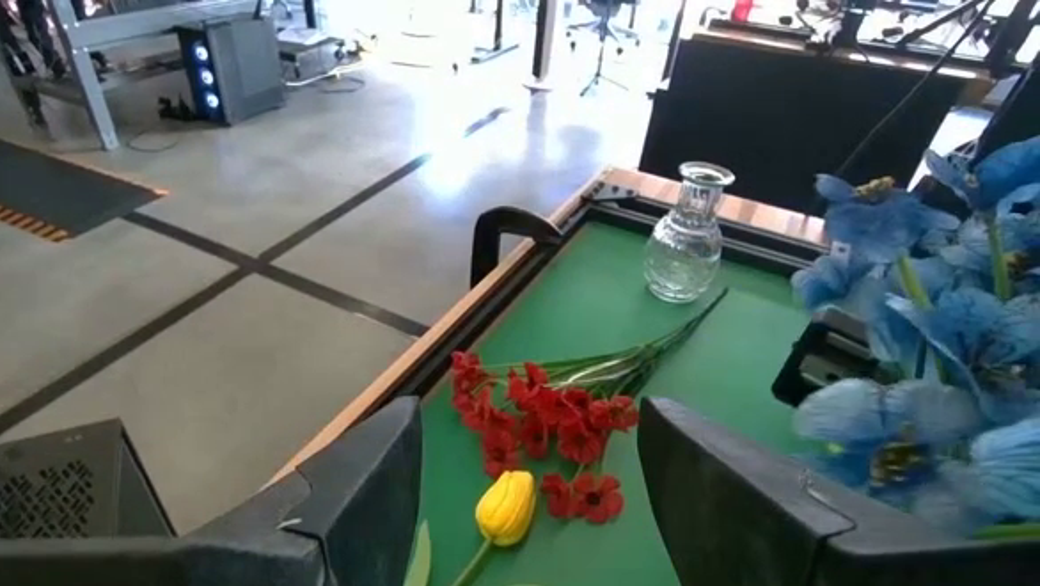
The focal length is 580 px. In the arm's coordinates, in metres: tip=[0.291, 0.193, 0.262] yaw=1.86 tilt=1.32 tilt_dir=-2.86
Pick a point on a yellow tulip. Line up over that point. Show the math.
Yellow tulip: pixel (506, 506)
Going straight down, the gripper lands: below the picture
Offset right in the picture: about 0.017 m
Offset up in the picture: about 0.159 m
Picture right, in the arm's axes = (cos(yaw), sin(yaw)) = (cos(1.86), sin(1.86)) = (-0.285, 0.958)
Picture up, in the arm's axes = (-sin(yaw), cos(yaw)) = (-0.958, -0.285)
Move = offset right * picture right + offset up * picture up = 0.017 * (-0.285, 0.958) + 0.159 * (-0.958, -0.285) = (-0.157, -0.029) m
Target = tip + move = (0.291, 0.193) + (-0.157, -0.029) = (0.134, 0.164) m
Distance to move = sqrt((-0.157)^2 + (-0.029)^2) = 0.160 m
Lined up before the move (within 0.02 m)? 0.160 >= 0.02, so no
